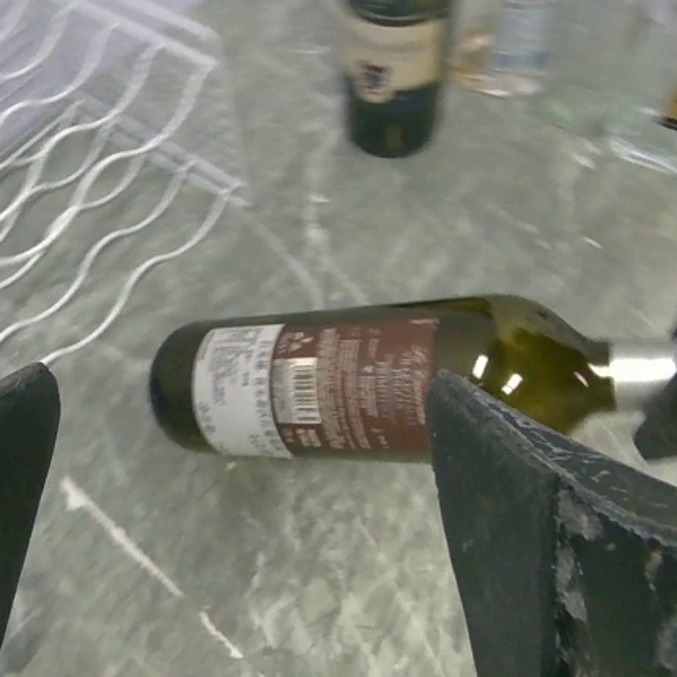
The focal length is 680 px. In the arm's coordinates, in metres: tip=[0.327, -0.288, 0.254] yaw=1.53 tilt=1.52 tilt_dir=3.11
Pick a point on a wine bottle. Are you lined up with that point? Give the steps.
Wine bottle: at (299, 384)
Going straight down, the gripper lands at: (310, 616)
Error right in the picture ≈ 0.006 m
Error up in the picture ≈ 0.060 m
Picture right, in the arm's axes = (cos(yaw), sin(yaw)) = (cos(1.53), sin(1.53)) = (0.041, 0.999)
Picture up, in the arm's axes = (-sin(yaw), cos(yaw)) = (-0.999, 0.041)
Move = error right × picture right + error up × picture up = 0.006 × (0.041, 0.999) + 0.060 × (-0.999, 0.041) = (-0.060, 0.008) m
Goal = tip + move = (0.327, -0.288) + (-0.060, 0.008) = (0.267, -0.280) m
Distance to move = √((-0.060)² + 0.008²) = 0.061 m
Lined up (within 0.02 m)? 0.061 ≥ 0.02, so no
